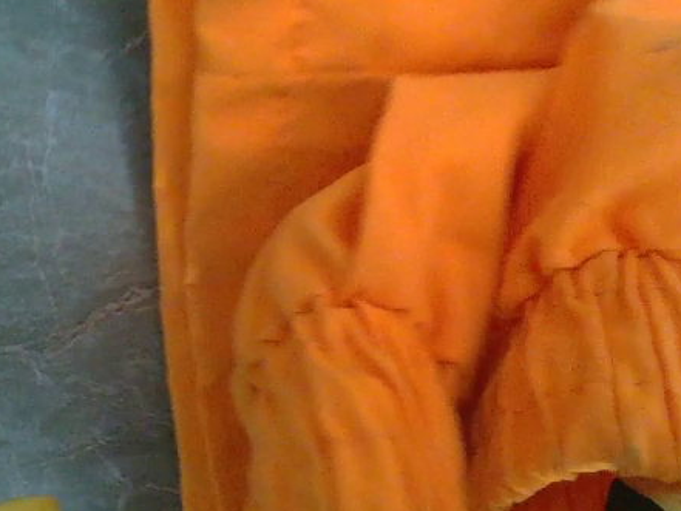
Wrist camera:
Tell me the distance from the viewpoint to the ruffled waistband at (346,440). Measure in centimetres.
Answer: 8.7 cm
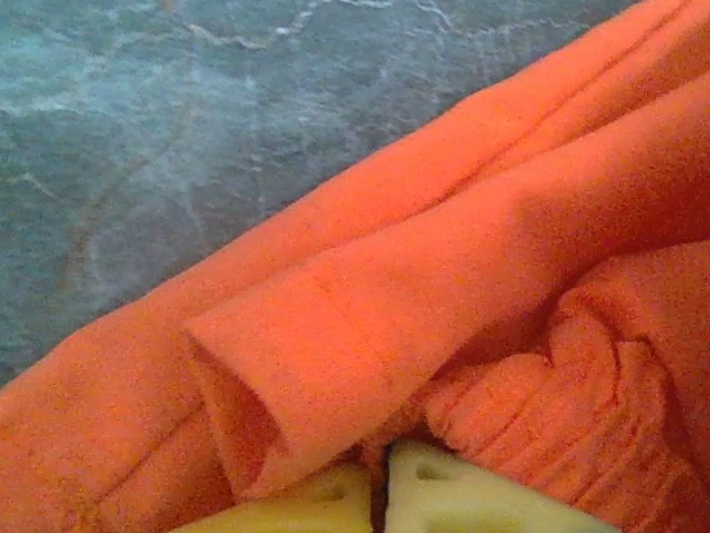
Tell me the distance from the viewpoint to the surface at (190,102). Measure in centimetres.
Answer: 8.5 cm
